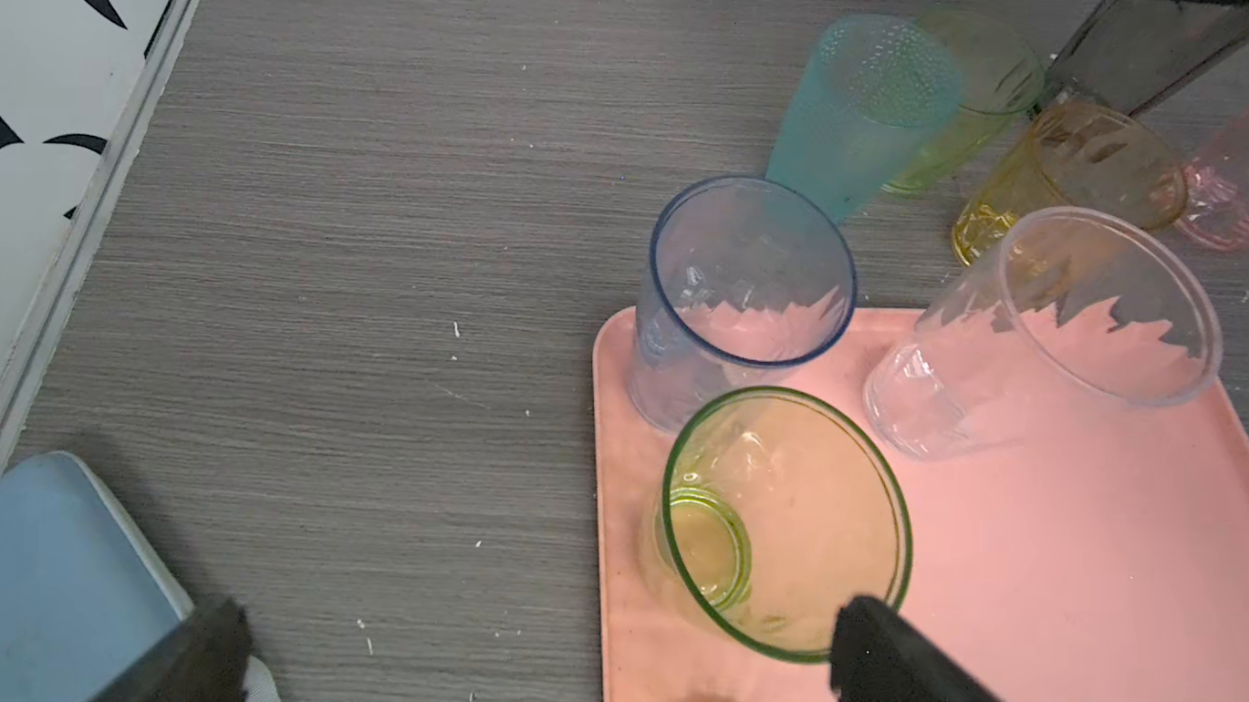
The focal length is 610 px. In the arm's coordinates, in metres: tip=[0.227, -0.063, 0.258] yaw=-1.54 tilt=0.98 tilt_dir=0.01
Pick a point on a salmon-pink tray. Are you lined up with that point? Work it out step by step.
Salmon-pink tray: at (1118, 590)
Spot straight below the gripper: (517, 653)
Gap right in the image: about 0.324 m
Gap up in the image: about 0.023 m
Image right, in the arm's axes = (cos(yaw), sin(yaw)) = (cos(-1.54), sin(-1.54)) = (0.031, -1.000)
Image up, in the arm's axes = (-sin(yaw), cos(yaw)) = (1.000, 0.031)
Move = gap right * image right + gap up * image up = 0.324 * (0.031, -1.000) + 0.023 * (1.000, 0.031) = (0.033, -0.323) m
Goal = tip + move = (0.227, -0.063) + (0.033, -0.323) = (0.260, -0.386) m
Length of the move = sqrt(0.033^2 + (-0.323)^2) = 0.325 m
Lined up (within 0.02 m)? 0.325 >= 0.02, so no
